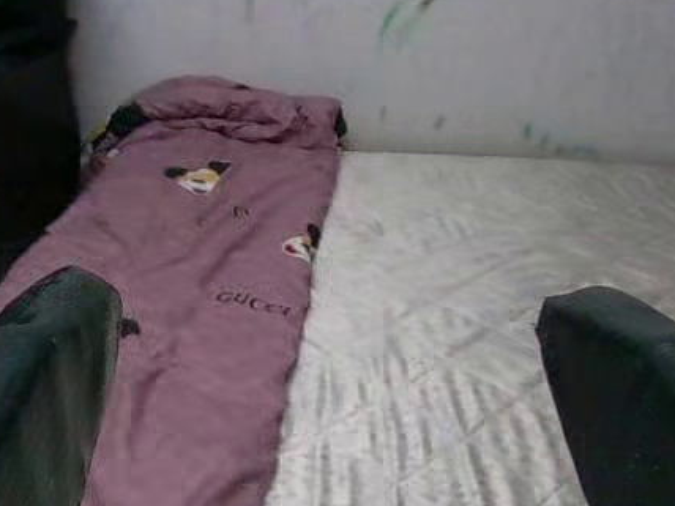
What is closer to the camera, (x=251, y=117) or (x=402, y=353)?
(x=402, y=353)

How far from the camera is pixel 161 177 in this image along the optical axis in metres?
1.161

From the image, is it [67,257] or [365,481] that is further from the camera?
[67,257]

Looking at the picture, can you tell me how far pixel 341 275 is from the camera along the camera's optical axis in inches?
36.80

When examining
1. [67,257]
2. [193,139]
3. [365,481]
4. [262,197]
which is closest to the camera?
[365,481]

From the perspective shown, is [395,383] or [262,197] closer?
[395,383]

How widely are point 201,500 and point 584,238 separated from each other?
0.788 metres

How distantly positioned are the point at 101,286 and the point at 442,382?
67.5cm

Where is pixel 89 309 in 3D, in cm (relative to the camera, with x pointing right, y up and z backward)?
(-3.4, -0.8, -8.5)

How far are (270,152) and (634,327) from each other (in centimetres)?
121.7

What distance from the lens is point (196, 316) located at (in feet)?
2.587

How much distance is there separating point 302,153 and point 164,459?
0.800m

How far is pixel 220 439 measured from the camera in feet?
1.960

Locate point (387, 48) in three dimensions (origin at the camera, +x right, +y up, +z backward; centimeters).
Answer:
(10.0, 42.2, -135.0)

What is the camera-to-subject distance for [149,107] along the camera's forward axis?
1.324 metres

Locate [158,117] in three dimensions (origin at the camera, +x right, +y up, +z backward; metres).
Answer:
(-0.376, 0.285, -1.327)

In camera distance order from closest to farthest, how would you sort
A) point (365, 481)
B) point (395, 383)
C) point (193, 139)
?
point (365, 481)
point (395, 383)
point (193, 139)

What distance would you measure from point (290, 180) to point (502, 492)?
70.0 centimetres

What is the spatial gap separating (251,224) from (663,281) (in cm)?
61.0

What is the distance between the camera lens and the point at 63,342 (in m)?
0.075

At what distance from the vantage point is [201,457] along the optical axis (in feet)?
1.880

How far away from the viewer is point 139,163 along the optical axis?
1.214 meters

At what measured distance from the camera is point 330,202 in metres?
1.151
